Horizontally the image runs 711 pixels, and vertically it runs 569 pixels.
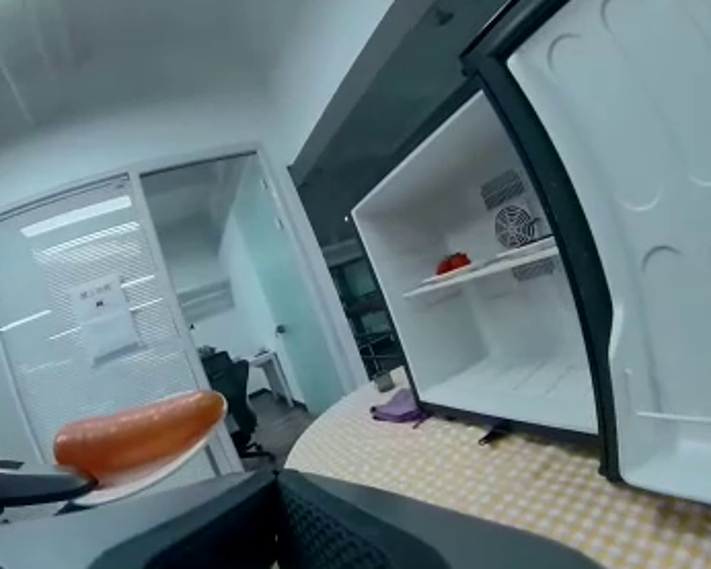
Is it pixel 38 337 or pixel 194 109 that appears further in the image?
pixel 194 109

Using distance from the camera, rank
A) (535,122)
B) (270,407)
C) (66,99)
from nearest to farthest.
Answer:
(535,122) → (66,99) → (270,407)

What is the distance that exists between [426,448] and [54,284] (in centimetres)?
192.6

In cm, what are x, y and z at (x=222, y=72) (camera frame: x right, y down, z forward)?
(-88.6, -159.8, 196.7)

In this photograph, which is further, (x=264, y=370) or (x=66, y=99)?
(x=264, y=370)

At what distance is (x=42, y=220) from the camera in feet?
4.049

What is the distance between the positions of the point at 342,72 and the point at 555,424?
165.2 centimetres

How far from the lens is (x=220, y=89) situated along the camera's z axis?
6.361 ft

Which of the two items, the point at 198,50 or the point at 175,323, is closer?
the point at 175,323

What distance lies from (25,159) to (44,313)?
103.2 centimetres

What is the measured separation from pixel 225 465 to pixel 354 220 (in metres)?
1.610

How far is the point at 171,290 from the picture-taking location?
156.6 cm

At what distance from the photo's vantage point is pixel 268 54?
191.2 centimetres

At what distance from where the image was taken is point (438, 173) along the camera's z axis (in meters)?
0.523

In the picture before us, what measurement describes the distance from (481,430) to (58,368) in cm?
190.1

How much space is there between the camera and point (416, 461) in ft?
1.488

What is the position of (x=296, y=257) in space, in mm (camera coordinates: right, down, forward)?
(-376, -179, 2013)

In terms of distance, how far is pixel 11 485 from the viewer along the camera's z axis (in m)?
0.097

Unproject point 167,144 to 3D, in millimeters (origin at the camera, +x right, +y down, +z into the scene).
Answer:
(-1148, -940, 1697)

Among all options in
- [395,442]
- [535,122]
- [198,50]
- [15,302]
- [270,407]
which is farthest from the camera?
[270,407]

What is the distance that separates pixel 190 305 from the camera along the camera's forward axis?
3542mm

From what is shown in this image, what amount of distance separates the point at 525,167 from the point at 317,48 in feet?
5.700

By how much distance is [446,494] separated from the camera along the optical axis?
1.159 ft
